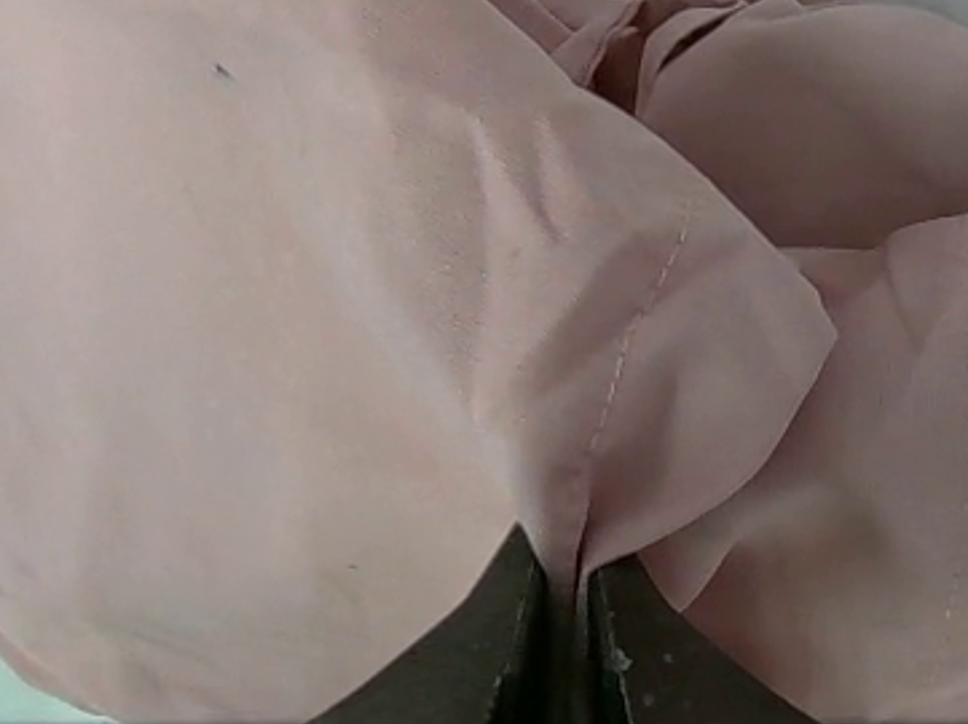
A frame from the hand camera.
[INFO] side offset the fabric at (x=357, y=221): 3cm left.
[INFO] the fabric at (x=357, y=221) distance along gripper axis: 4cm.
